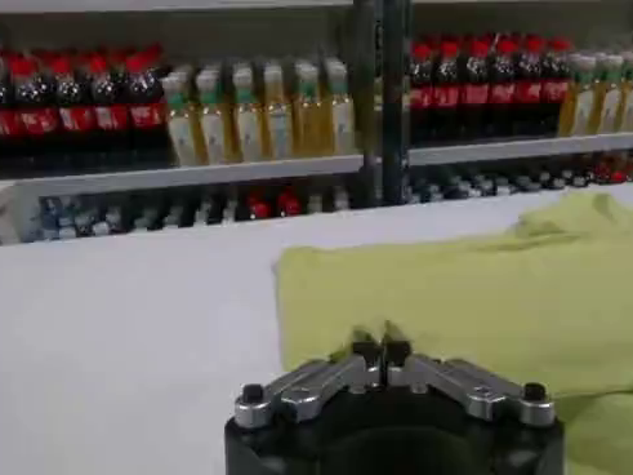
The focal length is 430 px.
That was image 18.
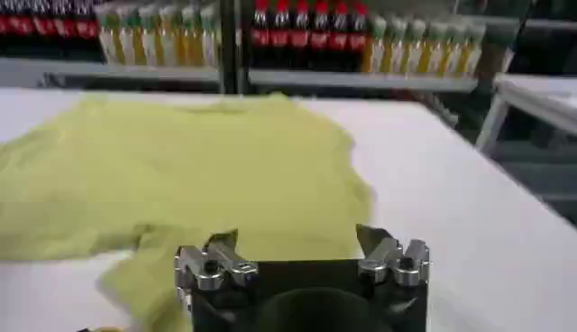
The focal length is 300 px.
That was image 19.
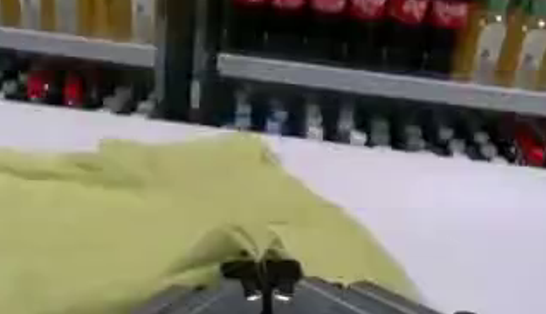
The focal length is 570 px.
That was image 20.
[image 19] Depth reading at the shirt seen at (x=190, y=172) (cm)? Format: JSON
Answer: {"result_cm": 39.6}
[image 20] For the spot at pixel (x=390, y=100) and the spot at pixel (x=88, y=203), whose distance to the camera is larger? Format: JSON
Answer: {"result": "spot at pixel (x=390, y=100)"}
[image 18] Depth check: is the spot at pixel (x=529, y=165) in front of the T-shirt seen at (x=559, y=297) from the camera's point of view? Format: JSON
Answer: {"result": false}
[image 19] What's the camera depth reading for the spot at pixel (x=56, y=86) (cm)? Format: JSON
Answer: {"result_cm": 122.3}
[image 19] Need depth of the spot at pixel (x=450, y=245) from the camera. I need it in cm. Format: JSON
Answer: {"result_cm": 31.1}
